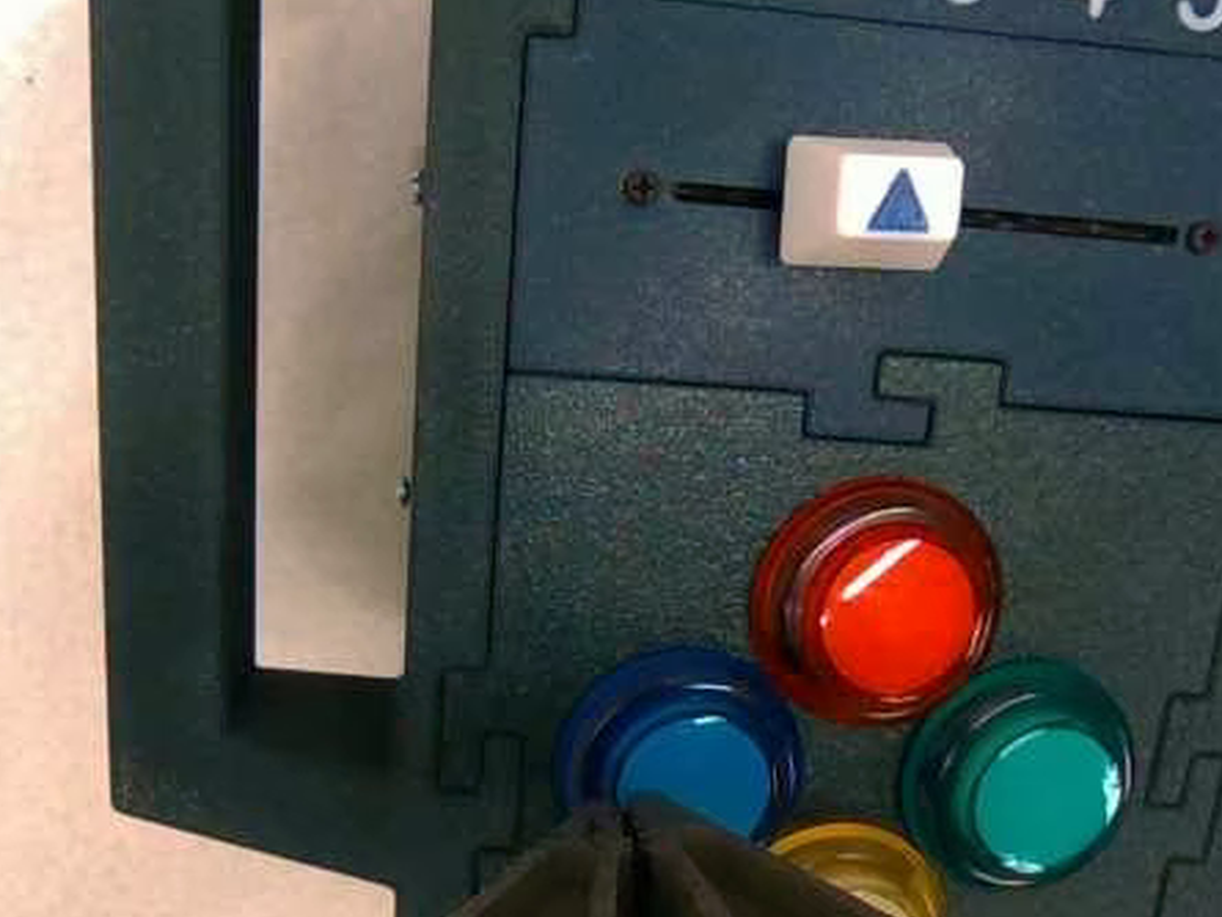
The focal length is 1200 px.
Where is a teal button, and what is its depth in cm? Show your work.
Position in the image: (1025, 775)
Endpoints: (939, 858), (1104, 693)
Size in pixels = sqrt((1104 - 939)^2 + (858 - 693)^2) = 233 px
True size: about 3.1 cm
Distance from the camera = focal length * true size / size in pixels = 1200 * 3.1 / 233 = 16.0 cm
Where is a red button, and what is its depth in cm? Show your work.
Position in the image: (879, 604)
Endpoints: (749, 601), (1000, 601)
Size in pixels = 1000 - 749 = 251 px
True size: about 3.2 cm
Distance from the camera = focal length * true size / size in pixels = 1200 * 3.2 / 251 = 15.3 cm
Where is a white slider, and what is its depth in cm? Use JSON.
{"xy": [873, 196], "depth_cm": 12.8}
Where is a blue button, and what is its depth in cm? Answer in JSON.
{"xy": [689, 764], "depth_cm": 14.9}
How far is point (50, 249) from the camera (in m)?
0.212
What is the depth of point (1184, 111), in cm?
14.3
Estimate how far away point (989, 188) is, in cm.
14.3
